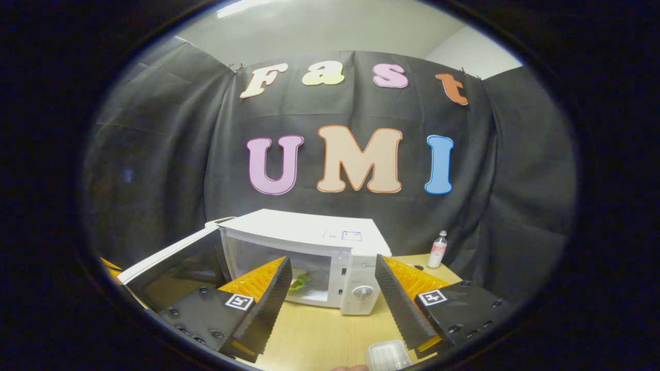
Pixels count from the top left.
### Given 6 inches, is the white microwave @ <309, 242> nearer the camera than that? Answer yes or no.
No.

### Give the 3D distance separating the spot at <215, 156> and the white microwave @ <309, 242>.
Approx. 31.9 inches.

### Camera distance of the spot at <215, 156>?
Approx. 29.1 inches.

### what is distance of the small bottle @ <438, 249> to the camera
Approx. 21.2 inches.

### Do you think the spot at <278, 285> or the food @ <303, 281> is closer to the camera?
The spot at <278, 285>.

### Could you estimate how far the spot at <333, 239> is from the camera?
Approx. 14.1 inches.

### How far into the scene is the spot at <316, 292>, counting from the camera?
Approx. 15.1 inches.

### Where along the depth axis is the spot at <237, 94>, counting from the camera?
Approx. 28.7 inches.

